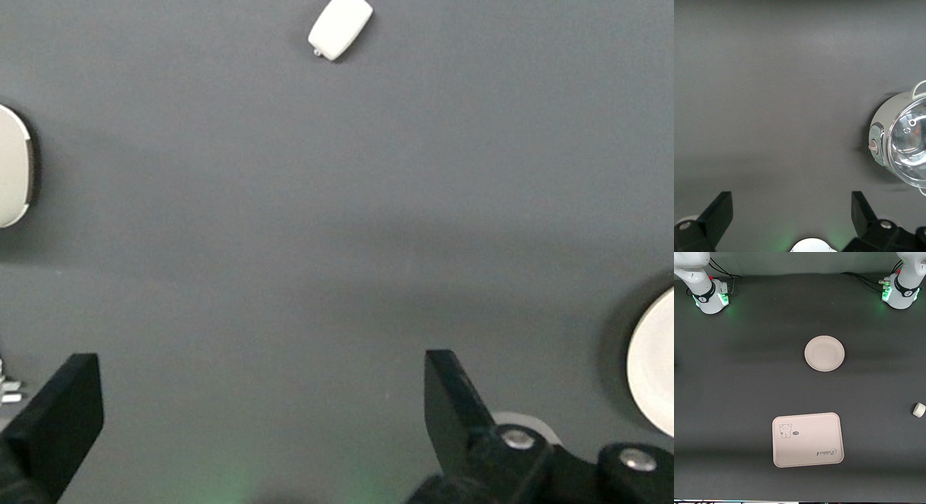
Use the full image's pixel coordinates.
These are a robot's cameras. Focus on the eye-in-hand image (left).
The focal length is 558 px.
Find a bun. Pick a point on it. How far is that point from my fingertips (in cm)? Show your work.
Where the fingertips would meet: at (264, 387), depth ≈ 16.4 cm
Bun: at (340, 23), depth ≈ 50.7 cm
Forward = object depth − fingertip depth = 50.7 − 16.4 = 34.3 cm
Right of the fingertips ≈ 4.7 cm
Down from the fingertips ≈ -20.3 cm
Total distance = √(forward² + right² + down²) = √(34.3² + 4.7² + (-20.3)²) = 40.1 cm
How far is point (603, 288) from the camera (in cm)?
56.8
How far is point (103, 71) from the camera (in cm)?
56.4
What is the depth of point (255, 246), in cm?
58.9
